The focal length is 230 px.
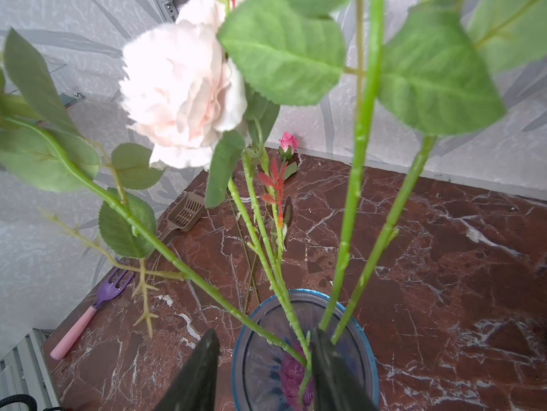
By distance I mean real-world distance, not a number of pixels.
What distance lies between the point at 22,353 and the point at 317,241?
71.0 cm

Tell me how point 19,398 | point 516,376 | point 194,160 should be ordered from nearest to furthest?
point 194,160 < point 516,376 < point 19,398

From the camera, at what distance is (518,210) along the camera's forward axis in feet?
1.34

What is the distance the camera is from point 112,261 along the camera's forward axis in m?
0.56

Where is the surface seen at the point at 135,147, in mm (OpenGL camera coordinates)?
(-102, 40, -165)

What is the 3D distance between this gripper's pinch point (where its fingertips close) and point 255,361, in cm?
11.2

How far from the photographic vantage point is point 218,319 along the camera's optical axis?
425mm

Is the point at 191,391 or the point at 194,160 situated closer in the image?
the point at 191,391

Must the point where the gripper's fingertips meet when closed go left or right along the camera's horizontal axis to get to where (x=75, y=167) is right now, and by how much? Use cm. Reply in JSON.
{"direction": "left", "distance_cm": 10.8}

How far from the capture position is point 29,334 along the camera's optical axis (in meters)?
0.52

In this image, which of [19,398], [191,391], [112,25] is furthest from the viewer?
[112,25]

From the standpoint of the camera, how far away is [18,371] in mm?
466

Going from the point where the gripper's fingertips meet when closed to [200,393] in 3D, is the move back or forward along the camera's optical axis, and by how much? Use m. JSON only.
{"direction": "back", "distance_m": 0.027}

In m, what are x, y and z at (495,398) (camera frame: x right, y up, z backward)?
(0.261, -0.212, -0.285)

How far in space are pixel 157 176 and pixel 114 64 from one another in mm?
543

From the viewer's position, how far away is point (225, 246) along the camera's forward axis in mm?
525

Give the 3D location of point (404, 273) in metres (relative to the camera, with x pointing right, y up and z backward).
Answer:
(0.214, -0.105, -0.393)

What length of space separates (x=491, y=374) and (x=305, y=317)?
0.28 m

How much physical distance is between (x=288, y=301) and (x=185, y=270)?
8.3cm

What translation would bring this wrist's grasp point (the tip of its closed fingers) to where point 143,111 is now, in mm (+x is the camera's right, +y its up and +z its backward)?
(-53, 91, -9)

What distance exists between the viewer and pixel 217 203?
11.2 cm

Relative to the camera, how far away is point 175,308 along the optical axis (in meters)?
0.46

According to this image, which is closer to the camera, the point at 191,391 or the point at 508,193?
the point at 191,391

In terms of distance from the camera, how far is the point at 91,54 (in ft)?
1.62

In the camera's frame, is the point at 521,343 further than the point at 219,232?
No

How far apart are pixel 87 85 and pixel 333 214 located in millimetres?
613

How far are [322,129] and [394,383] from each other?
500 millimetres
